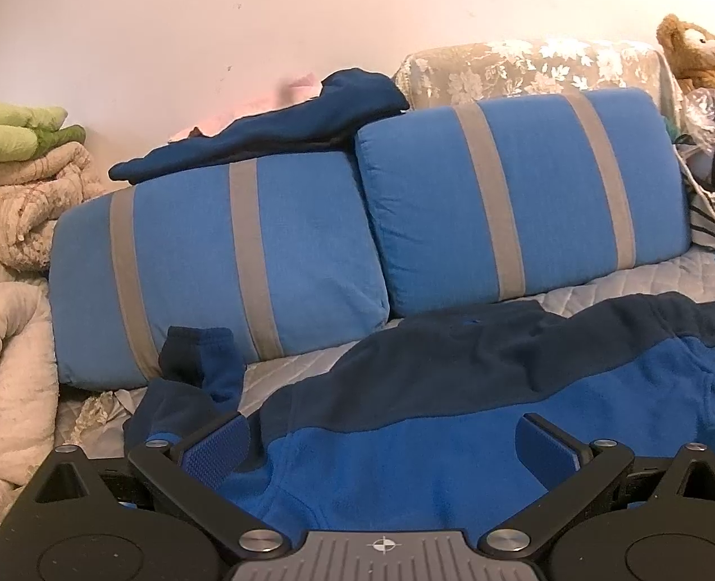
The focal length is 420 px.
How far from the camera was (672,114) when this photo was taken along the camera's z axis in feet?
2.163

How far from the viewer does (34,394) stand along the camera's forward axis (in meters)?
0.475

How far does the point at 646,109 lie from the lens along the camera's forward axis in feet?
1.920

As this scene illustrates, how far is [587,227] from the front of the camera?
1.948 ft

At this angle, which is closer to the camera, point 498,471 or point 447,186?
point 498,471

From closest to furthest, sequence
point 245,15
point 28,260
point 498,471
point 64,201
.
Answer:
point 498,471
point 28,260
point 64,201
point 245,15

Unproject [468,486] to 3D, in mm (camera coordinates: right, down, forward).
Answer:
(86, 154, 298)

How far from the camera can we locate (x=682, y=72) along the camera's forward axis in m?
0.707

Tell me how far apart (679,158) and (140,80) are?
1183 millimetres

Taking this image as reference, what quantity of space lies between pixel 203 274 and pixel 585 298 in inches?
22.46

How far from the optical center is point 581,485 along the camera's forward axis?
7.0 centimetres

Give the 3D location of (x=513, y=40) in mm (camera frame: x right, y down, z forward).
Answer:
(296, -499, 679)

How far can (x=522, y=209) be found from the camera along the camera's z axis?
598 millimetres

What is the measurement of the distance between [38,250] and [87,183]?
278mm

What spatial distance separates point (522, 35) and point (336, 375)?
0.902 meters

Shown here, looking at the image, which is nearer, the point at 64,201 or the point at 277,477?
the point at 277,477

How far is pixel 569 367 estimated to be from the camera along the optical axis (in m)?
0.390

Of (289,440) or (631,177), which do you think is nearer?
(289,440)

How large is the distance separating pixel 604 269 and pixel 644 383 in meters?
0.327

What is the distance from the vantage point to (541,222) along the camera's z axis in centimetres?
59.7

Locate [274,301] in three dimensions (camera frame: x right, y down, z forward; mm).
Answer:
(-120, 15, 605)

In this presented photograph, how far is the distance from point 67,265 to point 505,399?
67.8 cm

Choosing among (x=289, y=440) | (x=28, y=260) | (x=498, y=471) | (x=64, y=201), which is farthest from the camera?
(x=64, y=201)
